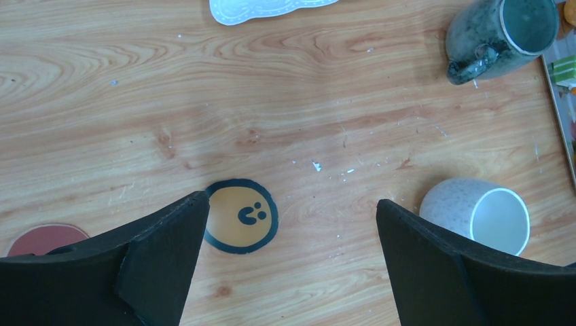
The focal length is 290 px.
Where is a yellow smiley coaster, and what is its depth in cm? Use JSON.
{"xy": [242, 216], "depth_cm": 32.4}
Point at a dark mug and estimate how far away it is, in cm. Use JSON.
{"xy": [502, 30], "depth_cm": 30.2}
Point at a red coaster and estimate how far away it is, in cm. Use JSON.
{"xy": [49, 237], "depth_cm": 28.3}
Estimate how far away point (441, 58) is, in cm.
38.5
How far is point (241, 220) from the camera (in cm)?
32.4
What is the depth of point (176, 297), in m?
0.112
